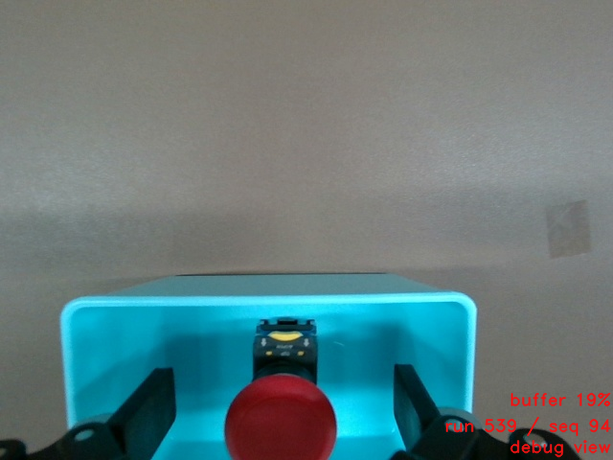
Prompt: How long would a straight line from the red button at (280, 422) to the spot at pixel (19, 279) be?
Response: Between the red button at (280, 422) and the spot at pixel (19, 279), the distance is 16.5 centimeters.

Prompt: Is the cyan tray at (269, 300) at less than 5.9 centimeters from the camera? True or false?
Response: false

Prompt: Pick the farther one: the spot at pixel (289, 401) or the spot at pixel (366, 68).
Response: Of the spot at pixel (289, 401) and the spot at pixel (366, 68), the one farther from the camera is the spot at pixel (366, 68).

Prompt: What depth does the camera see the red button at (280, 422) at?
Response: In this image, the depth of the red button at (280, 422) is roughly 13.3 centimeters.

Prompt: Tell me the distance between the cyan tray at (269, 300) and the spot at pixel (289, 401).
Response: Between the cyan tray at (269, 300) and the spot at pixel (289, 401), the distance is 3.7 centimeters.

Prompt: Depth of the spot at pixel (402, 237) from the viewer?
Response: The distance from the camera to the spot at pixel (402, 237) is 20.2 centimeters.

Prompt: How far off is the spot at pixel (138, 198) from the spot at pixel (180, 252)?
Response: In the real scene, the spot at pixel (180, 252) and the spot at pixel (138, 198) are separated by 3.6 centimeters, point to point.

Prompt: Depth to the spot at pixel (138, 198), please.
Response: Measured from the camera, the spot at pixel (138, 198) is 19.6 centimeters away.

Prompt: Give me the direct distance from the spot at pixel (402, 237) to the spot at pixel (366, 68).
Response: Measured point to point, the spot at pixel (402, 237) and the spot at pixel (366, 68) are 9.1 centimeters apart.

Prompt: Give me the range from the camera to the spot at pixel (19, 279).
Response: From where the picture was taken, the spot at pixel (19, 279) is about 19.8 centimeters away.

